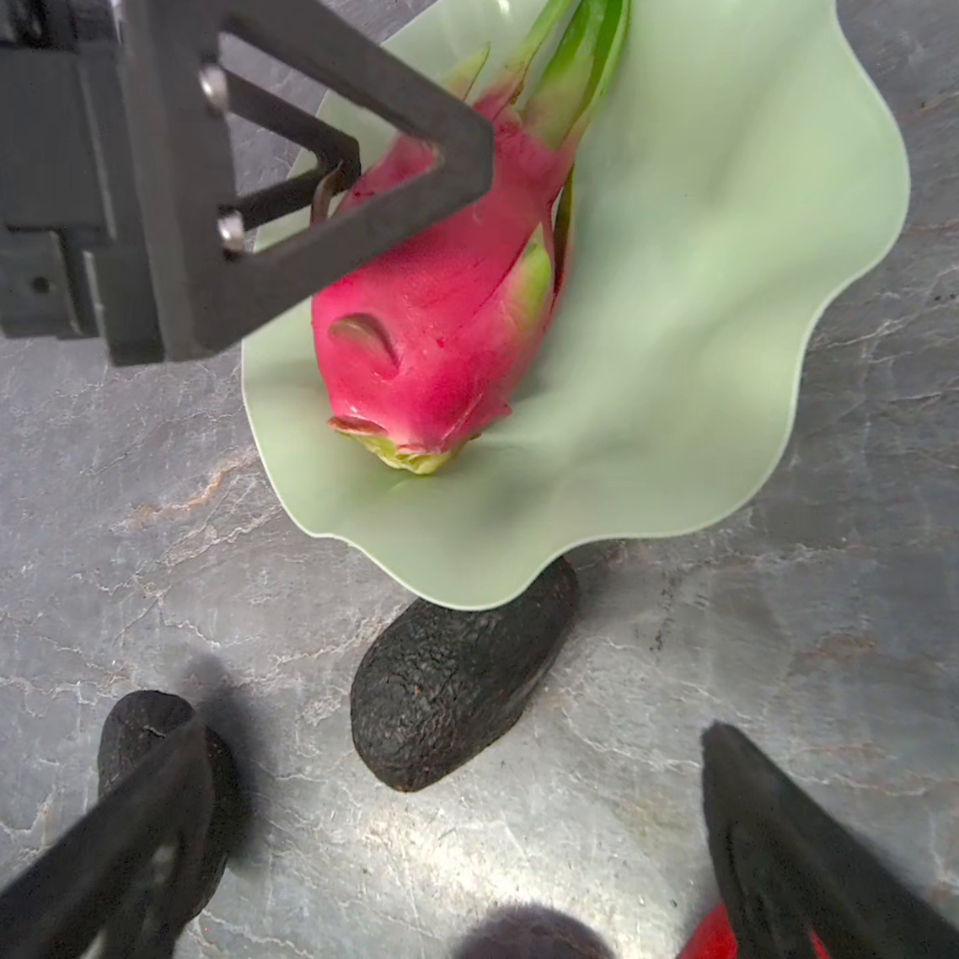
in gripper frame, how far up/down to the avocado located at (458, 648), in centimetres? 5 centimetres down
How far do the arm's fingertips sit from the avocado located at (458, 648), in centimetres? about 8 centimetres
